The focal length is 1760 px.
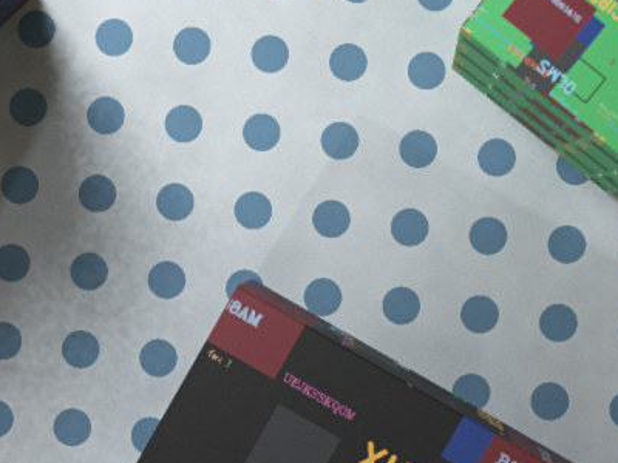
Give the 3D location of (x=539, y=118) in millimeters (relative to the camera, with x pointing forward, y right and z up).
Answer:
(651, 86, 42)

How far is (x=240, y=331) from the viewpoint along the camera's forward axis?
27.21 inches

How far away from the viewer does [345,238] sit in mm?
749

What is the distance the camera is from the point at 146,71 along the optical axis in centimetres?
75.3

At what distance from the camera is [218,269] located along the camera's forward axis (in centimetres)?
75.2

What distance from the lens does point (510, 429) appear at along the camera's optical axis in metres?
0.732

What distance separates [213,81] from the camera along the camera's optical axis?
751 mm

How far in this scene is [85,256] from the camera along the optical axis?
0.756m

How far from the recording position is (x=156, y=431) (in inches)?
27.32

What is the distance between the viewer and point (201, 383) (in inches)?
27.27
